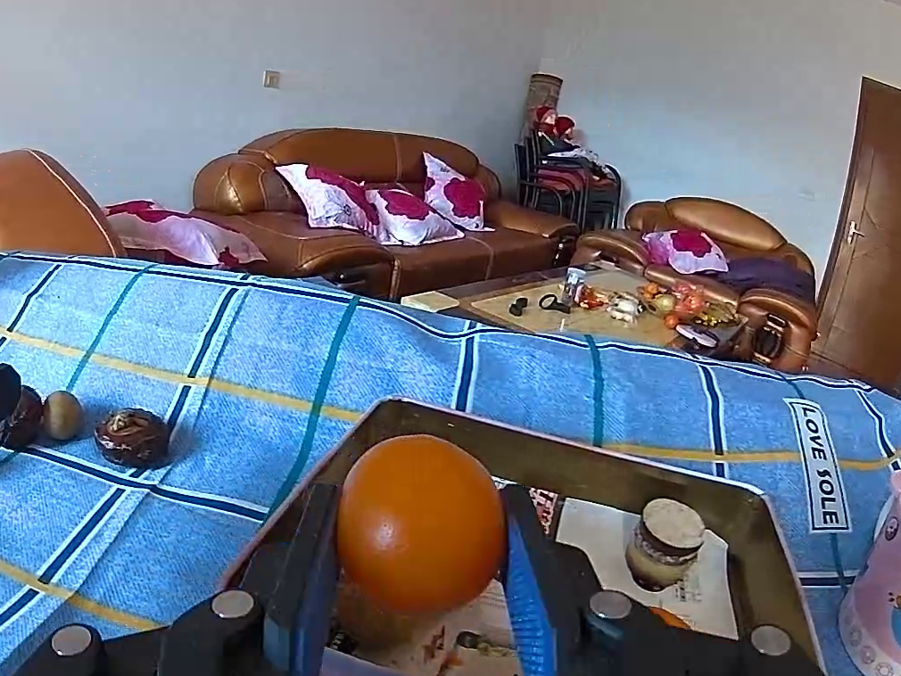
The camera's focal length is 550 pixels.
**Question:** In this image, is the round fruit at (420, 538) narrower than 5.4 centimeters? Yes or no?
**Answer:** yes

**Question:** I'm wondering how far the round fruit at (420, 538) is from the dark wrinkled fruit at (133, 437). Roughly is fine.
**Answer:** 21 centimeters

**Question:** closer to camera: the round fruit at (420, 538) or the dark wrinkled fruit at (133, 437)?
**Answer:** the round fruit

